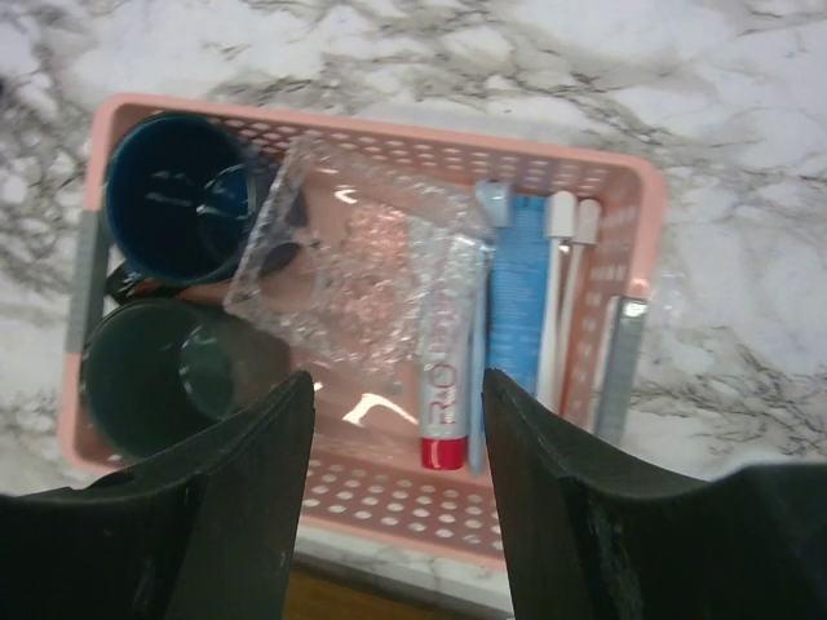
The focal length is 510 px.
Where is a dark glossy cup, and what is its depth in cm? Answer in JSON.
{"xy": [171, 367], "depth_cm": 33.9}
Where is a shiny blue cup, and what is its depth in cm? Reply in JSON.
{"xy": [188, 187], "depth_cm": 31.5}
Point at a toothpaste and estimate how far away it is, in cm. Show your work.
Position in the image: (443, 384)
Endpoints: (443, 289), (443, 469)
Size in the image = 469 - 289 = 180 px
True size: about 10.9 cm
Depth = focal length * true size / size in the image = 510 * 10.9 / 180 = 30.9 cm
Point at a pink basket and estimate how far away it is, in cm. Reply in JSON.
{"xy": [368, 490], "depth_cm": 30.8}
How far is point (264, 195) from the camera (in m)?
0.268
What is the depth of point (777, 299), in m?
0.306
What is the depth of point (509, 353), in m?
0.302
